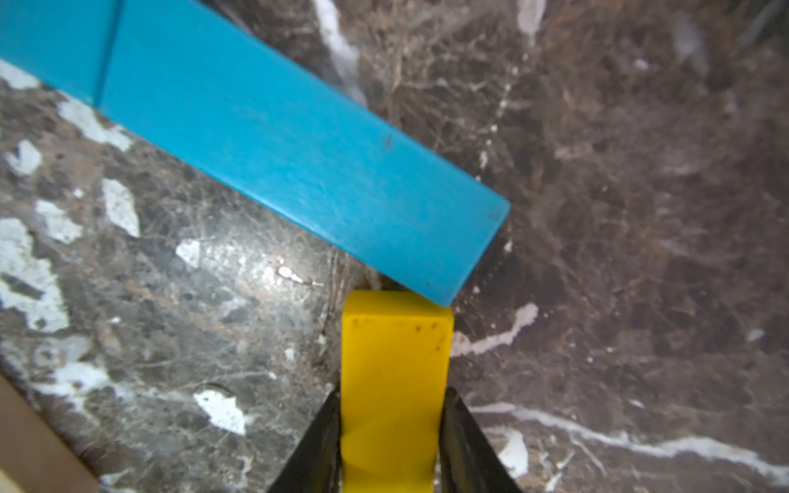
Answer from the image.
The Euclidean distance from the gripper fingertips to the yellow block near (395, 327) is 3.7 centimeters.
